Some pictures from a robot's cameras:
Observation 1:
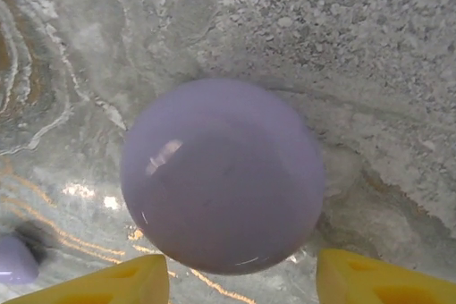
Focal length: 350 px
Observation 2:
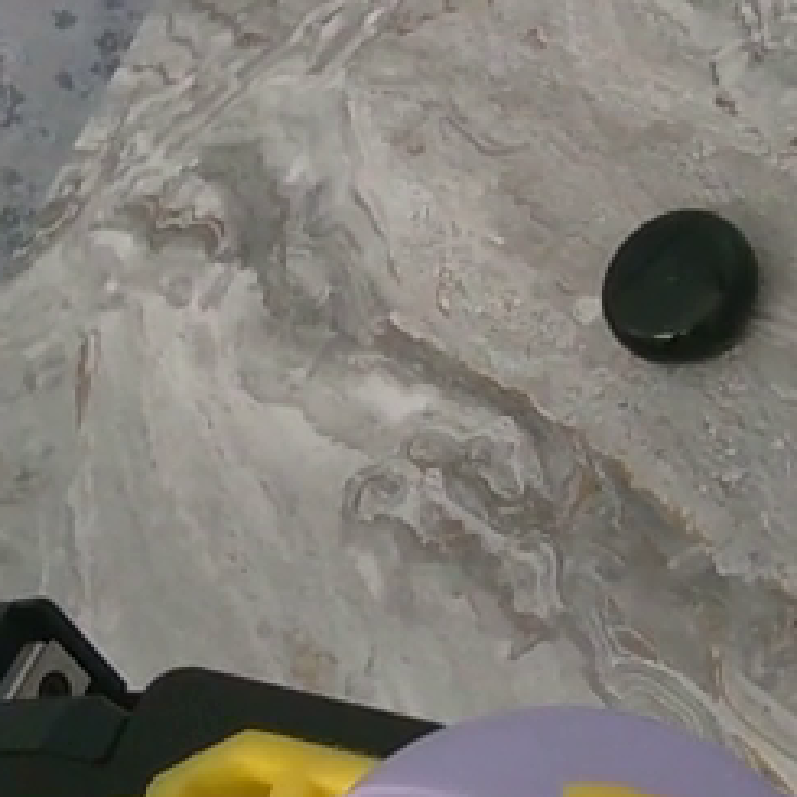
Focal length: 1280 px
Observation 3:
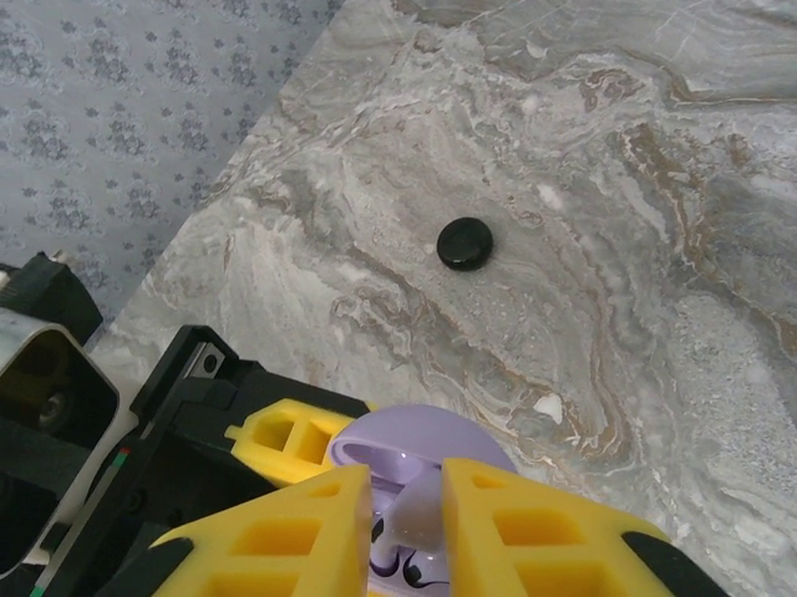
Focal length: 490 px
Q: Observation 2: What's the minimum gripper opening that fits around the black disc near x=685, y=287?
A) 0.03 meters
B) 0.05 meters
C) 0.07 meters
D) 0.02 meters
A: B
